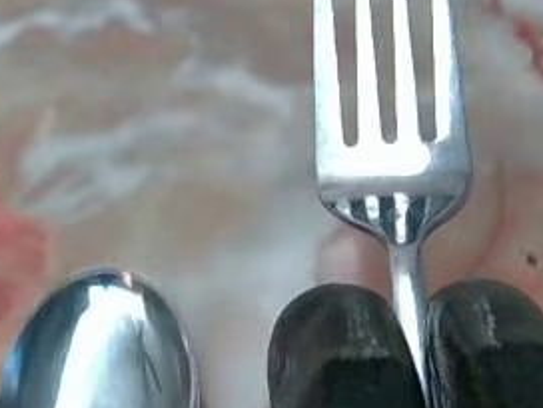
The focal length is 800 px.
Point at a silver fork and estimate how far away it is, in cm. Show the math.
Position in the image: (398, 189)
Opposite edges: (315, 160), (469, 156)
Span in pixels = √((469 − 315)² + (160 − 156)²) = 154 px
Actual span ≈ 2.5 cm
Depth = focal length × actual span ÷ span in pixels = 800 × 2.5 ÷ 154 = 13.0 cm
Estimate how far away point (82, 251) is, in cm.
20.6
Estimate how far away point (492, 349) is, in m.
0.079
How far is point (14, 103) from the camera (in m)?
0.243
